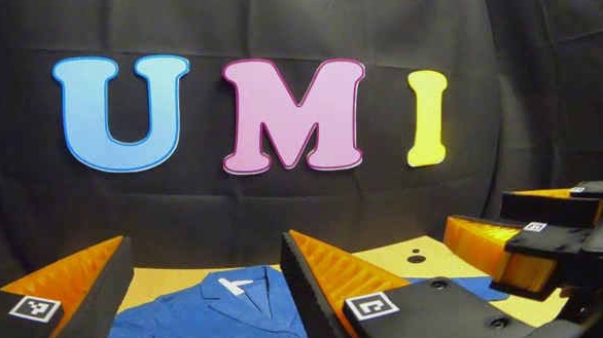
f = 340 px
Depth order question: does point [382, 25] come after point [382, 185] going away from the camera? Yes or no? no
Tell me how much more distant point [300, 0] is than point [190, 323]. Tell me briefly. Estimated 5.8 inches.
Please identify which of point [483, 103] and point [93, 0] is nearest the camera. Tell me briefly. Point [93, 0], it seems.
point [219, 332] further than 40 inches from cam
Yes or no? no
